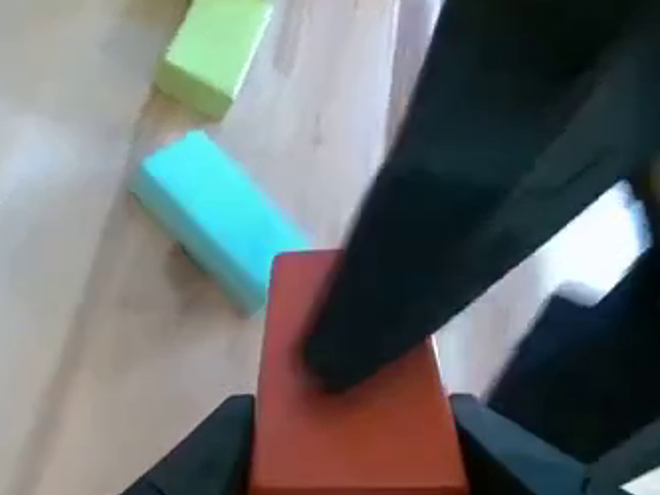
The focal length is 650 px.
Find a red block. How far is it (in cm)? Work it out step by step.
Pixel: (357, 476)
Edges: (256, 430), (454, 430)
Apparent size = 454 − 256 = 198 px
Actual size ≈ 2.7 cm
Distance = focal length × actual size / apparent size = 650 × 2.7 / 198 = 8.9 cm
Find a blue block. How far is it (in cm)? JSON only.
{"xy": [217, 212], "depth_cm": 20.8}
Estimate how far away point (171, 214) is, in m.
0.20
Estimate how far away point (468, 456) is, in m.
0.09
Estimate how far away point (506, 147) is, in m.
0.09
